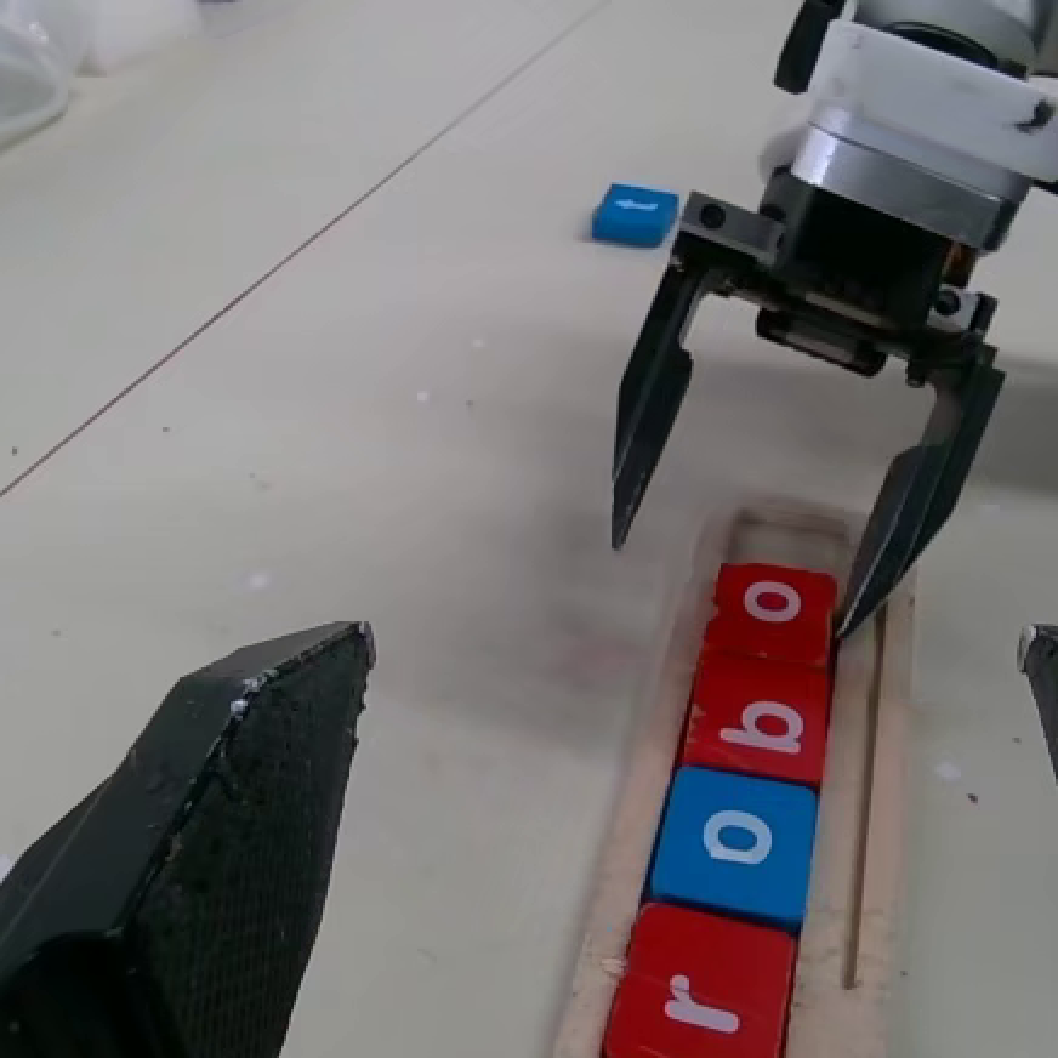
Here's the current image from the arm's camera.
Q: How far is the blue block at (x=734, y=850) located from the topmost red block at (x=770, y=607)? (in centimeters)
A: approximately 6.8 cm
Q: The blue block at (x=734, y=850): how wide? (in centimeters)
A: approximately 3.1 cm
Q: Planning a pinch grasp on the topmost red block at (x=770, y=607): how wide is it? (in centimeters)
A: approximately 2.9 cm
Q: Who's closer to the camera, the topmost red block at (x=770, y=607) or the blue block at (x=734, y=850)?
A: the blue block
